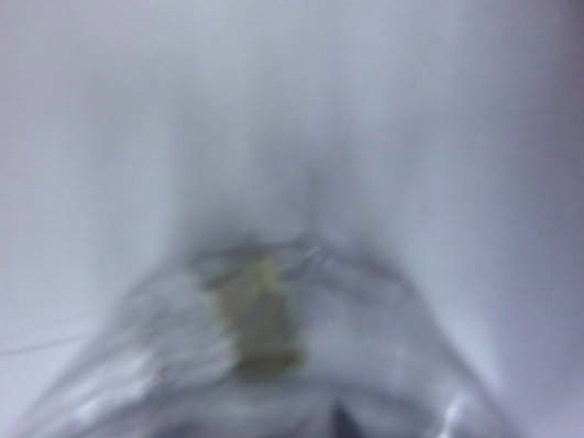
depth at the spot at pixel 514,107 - 11.1 centimetres
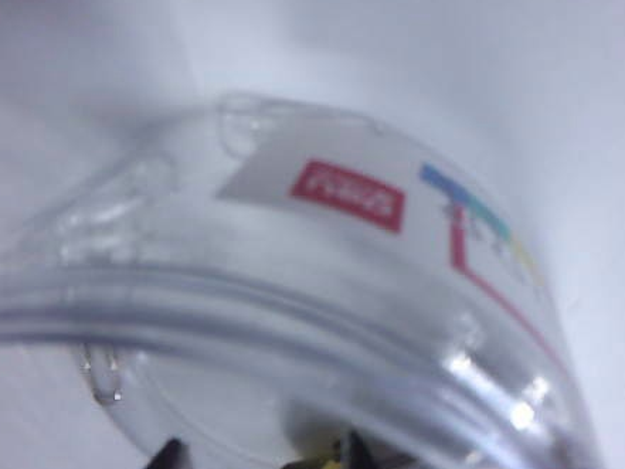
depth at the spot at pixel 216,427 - 14.0 centimetres
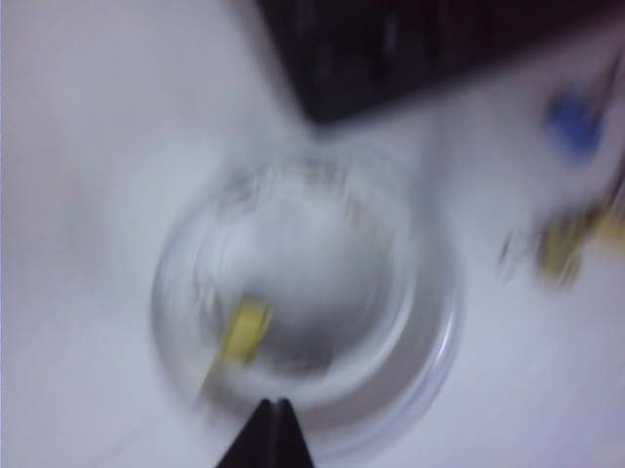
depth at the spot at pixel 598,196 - 21.5 centimetres
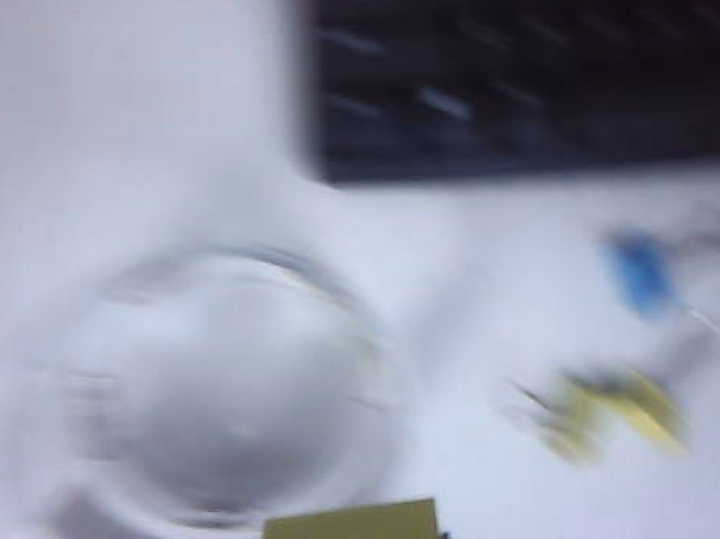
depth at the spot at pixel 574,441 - 25.2 centimetres
